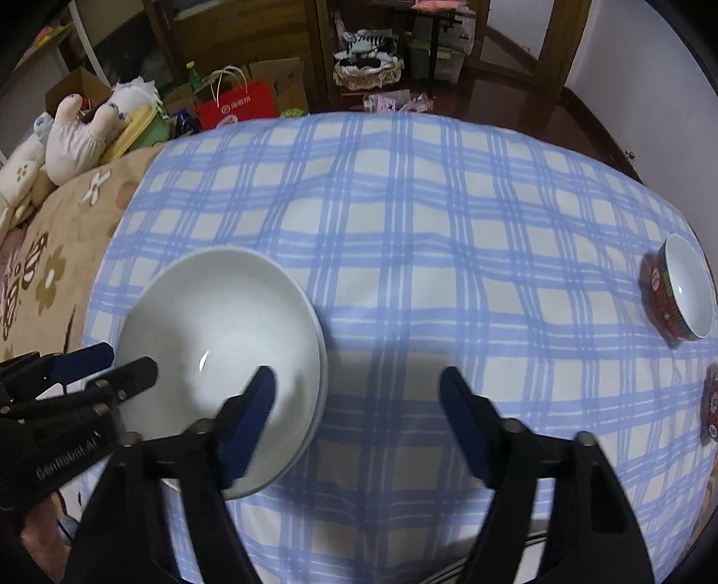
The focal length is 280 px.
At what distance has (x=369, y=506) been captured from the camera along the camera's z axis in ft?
0.435

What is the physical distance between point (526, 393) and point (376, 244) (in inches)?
5.70

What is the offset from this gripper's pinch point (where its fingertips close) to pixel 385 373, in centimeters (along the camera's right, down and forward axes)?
(1.5, 0.8, 3.1)

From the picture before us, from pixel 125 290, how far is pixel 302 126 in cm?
24.9

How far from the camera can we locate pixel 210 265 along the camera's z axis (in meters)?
0.144

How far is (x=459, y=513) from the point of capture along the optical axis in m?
0.126

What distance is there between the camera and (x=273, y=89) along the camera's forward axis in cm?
67.7

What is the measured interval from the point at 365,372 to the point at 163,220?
242mm

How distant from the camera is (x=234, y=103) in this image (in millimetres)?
604

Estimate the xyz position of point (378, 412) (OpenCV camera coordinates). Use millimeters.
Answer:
(11, 67, 152)

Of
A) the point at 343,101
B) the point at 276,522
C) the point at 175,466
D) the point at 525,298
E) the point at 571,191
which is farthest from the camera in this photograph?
the point at 343,101

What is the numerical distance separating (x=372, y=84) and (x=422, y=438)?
111.6cm

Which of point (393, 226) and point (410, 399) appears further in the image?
point (393, 226)

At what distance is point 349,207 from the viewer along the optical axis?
208 millimetres

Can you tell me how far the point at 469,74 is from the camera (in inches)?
45.39

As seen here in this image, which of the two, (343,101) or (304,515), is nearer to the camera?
(304,515)

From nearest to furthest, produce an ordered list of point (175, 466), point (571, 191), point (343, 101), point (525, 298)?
1. point (175, 466)
2. point (525, 298)
3. point (571, 191)
4. point (343, 101)

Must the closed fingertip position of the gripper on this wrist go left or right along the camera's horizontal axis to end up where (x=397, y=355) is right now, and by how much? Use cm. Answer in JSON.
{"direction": "right", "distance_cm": 2.2}

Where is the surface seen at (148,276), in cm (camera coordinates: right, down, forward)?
(-18.9, -1.9, 19.6)

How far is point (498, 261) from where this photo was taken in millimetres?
187

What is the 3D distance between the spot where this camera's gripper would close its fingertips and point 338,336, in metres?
0.047

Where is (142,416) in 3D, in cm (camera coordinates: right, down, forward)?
(-13.3, 7.3, 12.0)

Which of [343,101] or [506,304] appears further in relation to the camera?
[343,101]

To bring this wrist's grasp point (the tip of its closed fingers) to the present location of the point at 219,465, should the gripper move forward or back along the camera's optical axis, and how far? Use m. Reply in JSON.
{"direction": "back", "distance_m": 0.068}

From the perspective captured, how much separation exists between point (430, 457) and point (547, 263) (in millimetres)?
168

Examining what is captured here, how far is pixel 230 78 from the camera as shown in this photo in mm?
613
